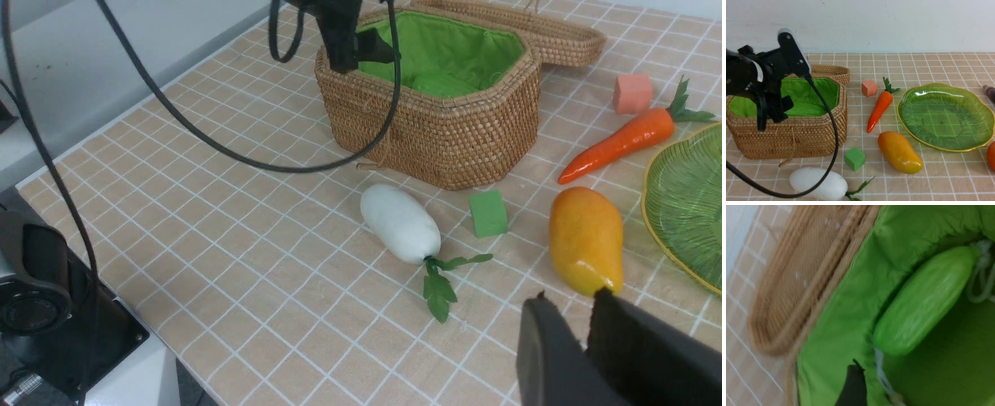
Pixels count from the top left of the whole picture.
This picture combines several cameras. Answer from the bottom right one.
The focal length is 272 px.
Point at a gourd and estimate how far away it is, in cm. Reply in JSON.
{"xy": [922, 301], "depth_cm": 22.6}
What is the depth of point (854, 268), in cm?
20.7
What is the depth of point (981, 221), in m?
0.217
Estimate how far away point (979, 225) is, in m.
0.220
